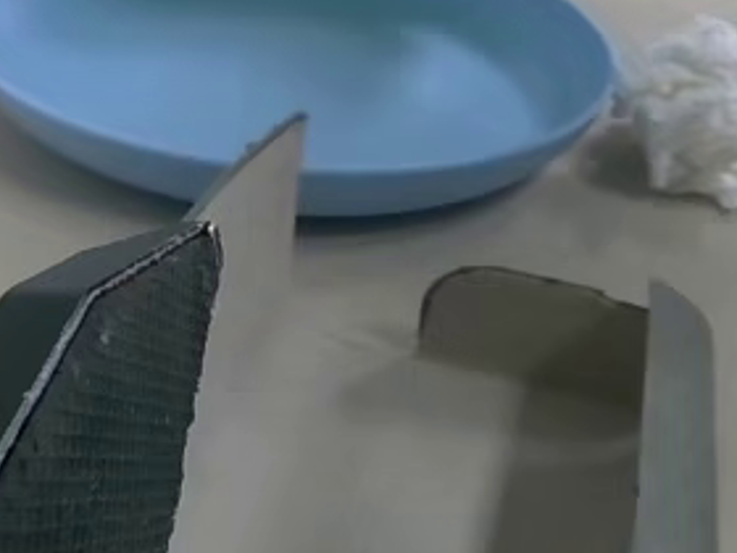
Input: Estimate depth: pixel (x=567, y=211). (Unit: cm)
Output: 28 centimeters
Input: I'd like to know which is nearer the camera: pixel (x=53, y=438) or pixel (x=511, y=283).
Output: pixel (x=53, y=438)
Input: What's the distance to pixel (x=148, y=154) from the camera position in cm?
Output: 24 centimeters
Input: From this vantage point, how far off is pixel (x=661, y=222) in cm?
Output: 28 centimeters
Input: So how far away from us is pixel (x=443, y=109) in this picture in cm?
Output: 31 centimeters
